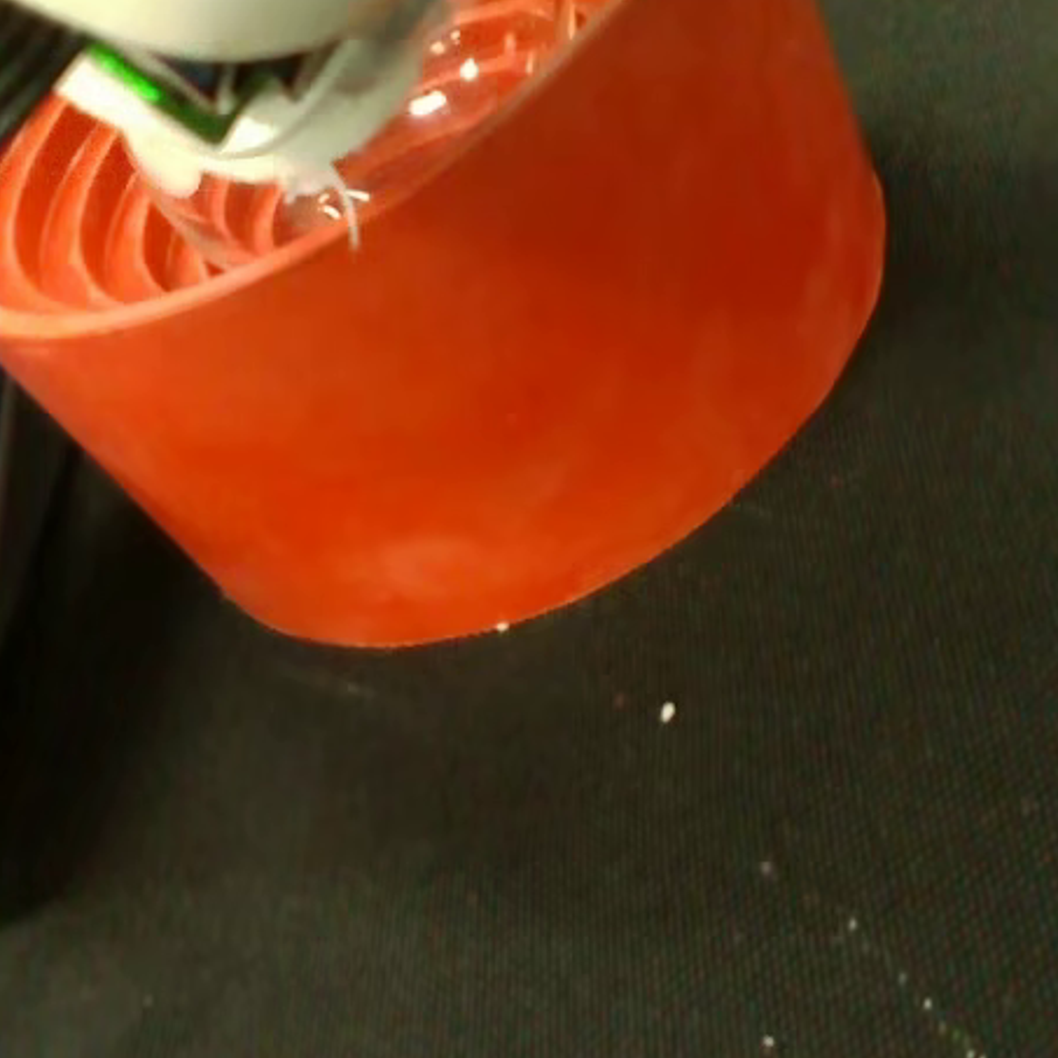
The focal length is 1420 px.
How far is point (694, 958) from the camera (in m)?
0.11
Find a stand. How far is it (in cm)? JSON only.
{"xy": [447, 363], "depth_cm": 12.2}
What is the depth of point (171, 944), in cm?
13.8
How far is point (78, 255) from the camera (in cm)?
15.6
